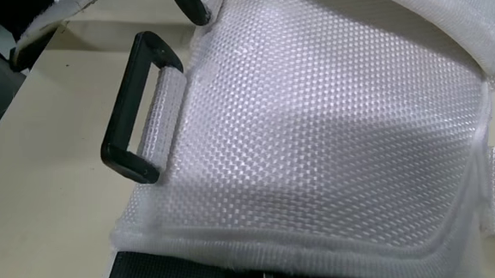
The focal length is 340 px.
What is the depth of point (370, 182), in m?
0.066
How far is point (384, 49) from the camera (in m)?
0.077
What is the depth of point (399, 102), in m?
0.073
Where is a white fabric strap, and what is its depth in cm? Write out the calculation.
Pixel: (158, 133)
Edge pixels: (150, 162), (174, 68)
Span in the image = √((174 - 150)² + (162 - 68)²) = 97 px
Real span ≈ 2.2 cm
Distance from the camera = focal length × real span / span in the image = 340 × 2.2 / 97 = 7.7 cm
